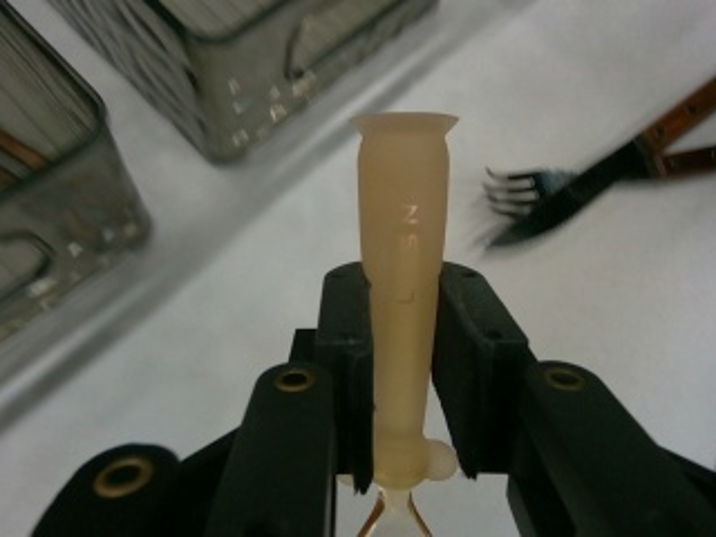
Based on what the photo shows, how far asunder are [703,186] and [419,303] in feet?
0.795

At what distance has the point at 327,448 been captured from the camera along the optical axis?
5.6cm

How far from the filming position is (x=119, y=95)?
0.204 metres

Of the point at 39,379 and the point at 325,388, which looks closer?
the point at 325,388

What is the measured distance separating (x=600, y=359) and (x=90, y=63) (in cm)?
25.5

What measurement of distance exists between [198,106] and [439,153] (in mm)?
115

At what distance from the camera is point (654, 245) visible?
0.773 ft

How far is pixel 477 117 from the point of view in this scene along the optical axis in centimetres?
23.7

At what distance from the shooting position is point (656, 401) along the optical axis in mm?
213

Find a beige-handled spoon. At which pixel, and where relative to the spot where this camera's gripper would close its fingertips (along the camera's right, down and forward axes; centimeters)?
(401, 258), offset (-0.3, -0.9, -3.0)

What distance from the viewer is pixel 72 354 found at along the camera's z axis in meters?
0.174

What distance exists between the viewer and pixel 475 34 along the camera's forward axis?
0.823 ft

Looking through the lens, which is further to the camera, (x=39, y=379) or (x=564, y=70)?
(x=564, y=70)

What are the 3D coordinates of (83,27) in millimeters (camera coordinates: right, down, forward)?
(-112, -98, 197)

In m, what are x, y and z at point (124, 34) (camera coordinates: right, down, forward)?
(-0.081, -0.081, 0.168)

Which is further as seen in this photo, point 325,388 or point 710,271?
point 710,271

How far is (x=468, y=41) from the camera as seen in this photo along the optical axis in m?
0.249

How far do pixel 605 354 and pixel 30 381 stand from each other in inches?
9.02
